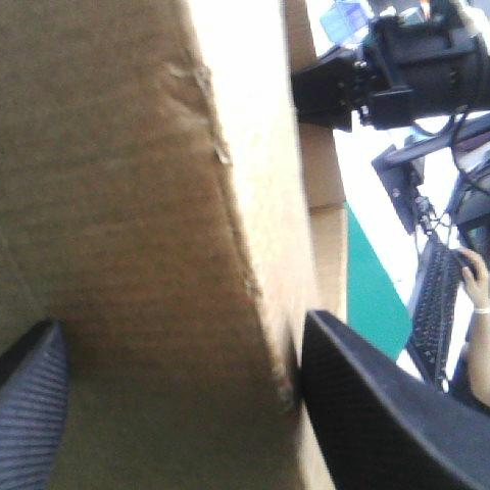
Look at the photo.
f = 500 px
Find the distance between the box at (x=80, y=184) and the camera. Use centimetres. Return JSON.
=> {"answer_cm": 9.9}
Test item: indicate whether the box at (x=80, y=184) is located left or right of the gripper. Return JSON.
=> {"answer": "left"}
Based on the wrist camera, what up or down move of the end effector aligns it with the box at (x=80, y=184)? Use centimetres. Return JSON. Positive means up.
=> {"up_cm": 4.3}
